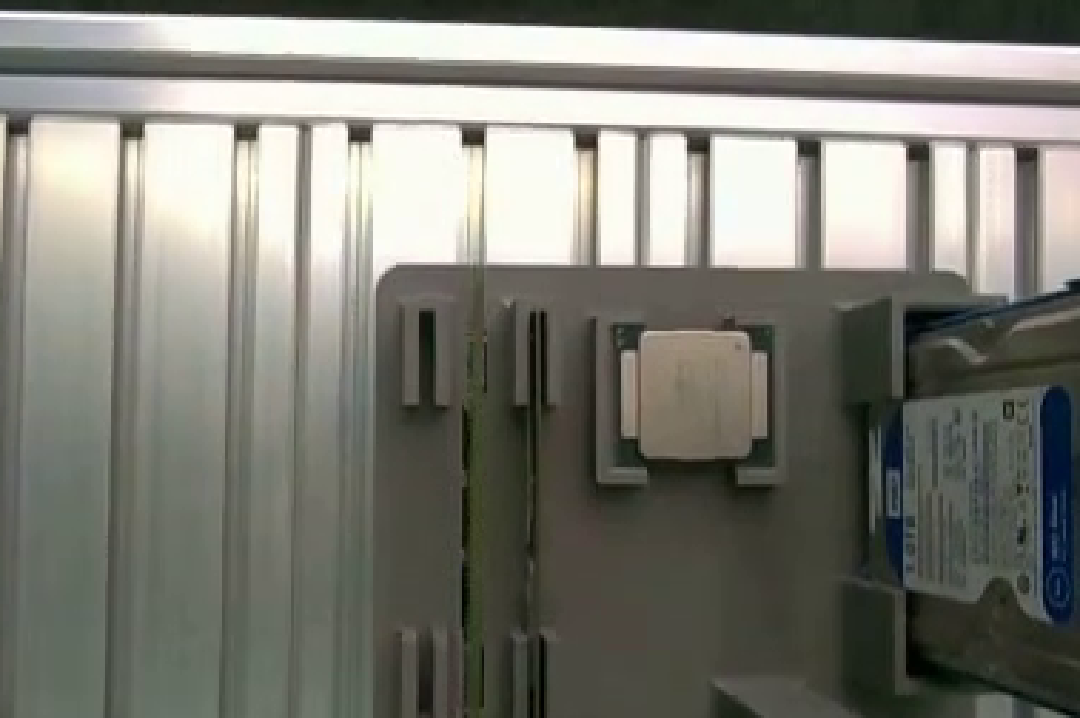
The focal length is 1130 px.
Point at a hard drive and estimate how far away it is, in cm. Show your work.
Pixel: (1067, 500)
Edges: (1065, 709), (1071, 290)
Size in pixels = √((1071 − 1065)² + (709 − 290)²) = 419 px
True size ≈ 10.2 cm
Depth = focal length × true size / size in pixels = 1130 × 10.2 / 419 = 27.5 cm
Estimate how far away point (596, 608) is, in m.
0.382
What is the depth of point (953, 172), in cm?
39.9
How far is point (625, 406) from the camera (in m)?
0.373
